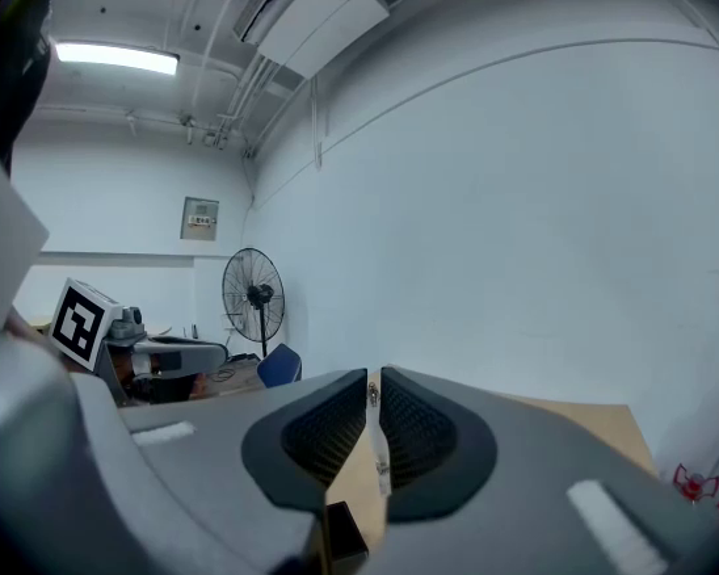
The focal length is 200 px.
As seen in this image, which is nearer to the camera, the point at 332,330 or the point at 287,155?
the point at 332,330

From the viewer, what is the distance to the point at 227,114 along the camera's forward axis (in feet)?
5.123

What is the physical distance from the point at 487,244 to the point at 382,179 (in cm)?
61.7

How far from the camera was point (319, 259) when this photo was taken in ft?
4.406

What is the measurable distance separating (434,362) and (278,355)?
2.659 feet

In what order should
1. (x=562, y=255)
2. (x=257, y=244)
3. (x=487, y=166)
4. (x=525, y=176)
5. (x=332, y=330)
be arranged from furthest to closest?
1. (x=257, y=244)
2. (x=332, y=330)
3. (x=487, y=166)
4. (x=525, y=176)
5. (x=562, y=255)

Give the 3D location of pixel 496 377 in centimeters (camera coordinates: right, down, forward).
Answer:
(48.7, 33.4, 59.3)

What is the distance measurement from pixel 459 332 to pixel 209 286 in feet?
9.329

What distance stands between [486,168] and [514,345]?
0.648 m

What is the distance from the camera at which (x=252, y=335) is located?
1707 millimetres

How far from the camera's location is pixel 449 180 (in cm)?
68.6

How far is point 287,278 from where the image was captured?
1.701m

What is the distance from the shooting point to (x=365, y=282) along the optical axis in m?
1.041

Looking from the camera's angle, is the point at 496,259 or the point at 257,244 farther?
the point at 257,244

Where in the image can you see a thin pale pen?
(375, 435)

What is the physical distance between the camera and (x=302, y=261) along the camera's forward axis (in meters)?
1.513

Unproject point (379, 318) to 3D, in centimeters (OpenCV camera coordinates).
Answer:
(10.0, 15.4, 98.1)

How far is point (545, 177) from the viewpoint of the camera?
437mm
